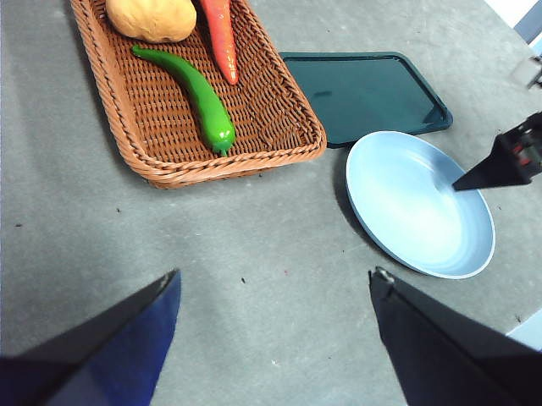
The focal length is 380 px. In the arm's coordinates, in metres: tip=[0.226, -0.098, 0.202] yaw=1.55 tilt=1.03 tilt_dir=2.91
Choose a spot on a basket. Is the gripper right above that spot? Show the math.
Basket: pixel (119, 127)
Going straight down, the gripper lands at: (192, 393)
Error right in the image ≈ -0.090 m
Error up in the image ≈ 0.174 m
Image right, in the arm's axes = (cos(yaw), sin(yaw)) = (cos(1.55), sin(1.55)) = (0.021, 1.000)
Image up, in the arm's axes = (-sin(yaw), cos(yaw)) = (-1.000, 0.021)
Move = error right × image right + error up × image up = -0.090 × (0.021, 1.000) + 0.174 × (-1.000, 0.021) = (-0.176, -0.086) m
Goal = tip + move = (0.226, -0.098) + (-0.176, -0.086) = (0.050, -0.184) m
Distance to move = √((-0.176)² + (-0.086)²) = 0.196 m
Lined up (within 0.02 m)? 0.196 ≥ 0.02, so no
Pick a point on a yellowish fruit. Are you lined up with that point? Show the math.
Yellowish fruit: pixel (151, 15)
Going straight down, the gripper lands at: (192, 393)
Error right in the image ≈ -0.096 m
Error up in the image ≈ 0.339 m
Image right, in the arm's axes = (cos(yaw), sin(yaw)) = (cos(1.55), sin(1.55)) = (0.021, 1.000)
Image up, in the arm's axes = (-sin(yaw), cos(yaw)) = (-1.000, 0.021)
Move = error right × image right + error up × image up = -0.096 × (0.021, 1.000) + 0.339 × (-1.000, 0.021) = (-0.341, -0.089) m
Goal = tip + move = (0.226, -0.098) + (-0.341, -0.089) = (-0.115, -0.187) m
Distance to move = √((-0.341)² + (-0.089)²) = 0.352 m
Lined up (within 0.02 m)? 0.352 ≥ 0.02, so no
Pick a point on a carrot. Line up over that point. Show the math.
Carrot: pixel (222, 38)
Going straight down, the gripper lands at: (192, 393)
Error right in the image ≈ -0.020 m (measured in the arm's xy plane; from this camera angle, the point appears right of the landing spot)
Error up in the image ≈ 0.356 m
Image right, in the arm's axes = (cos(yaw), sin(yaw)) = (cos(1.55), sin(1.55)) = (0.021, 1.000)
Image up, in the arm's axes = (-sin(yaw), cos(yaw)) = (-1.000, 0.021)
Move = error right × image right + error up × image up = -0.020 × (0.021, 1.000) + 0.356 × (-1.000, 0.021) = (-0.356, -0.013) m
Goal = tip + move = (0.226, -0.098) + (-0.356, -0.013) = (-0.130, -0.111) m
Distance to move = √((-0.356)² + (-0.013)²) = 0.356 m
Lined up to begin with (within 0.02 m)? 0.356 ≥ 0.02, so no
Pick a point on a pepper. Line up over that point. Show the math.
Pepper: pixel (212, 112)
Going straight down, the gripper lands at: (192, 393)
Error right in the image ≈ -0.019 m (measured in the arm's xy plane; from this camera angle, the point appears right of the landing spot)
Error up in the image ≈ 0.241 m
Image right, in the arm's axes = (cos(yaw), sin(yaw)) = (cos(1.55), sin(1.55)) = (0.021, 1.000)
Image up, in the arm's axes = (-sin(yaw), cos(yaw)) = (-1.000, 0.021)
Move = error right × image right + error up × image up = -0.019 × (0.021, 1.000) + 0.241 × (-1.000, 0.021) = (-0.241, -0.014) m
Goal = tip + move = (0.226, -0.098) + (-0.241, -0.014) = (-0.015, -0.112) m
Distance to move = √((-0.241)² + (-0.014)²) = 0.241 m
Lined up to begin with (within 0.02 m)? 0.241 ≥ 0.02, so no
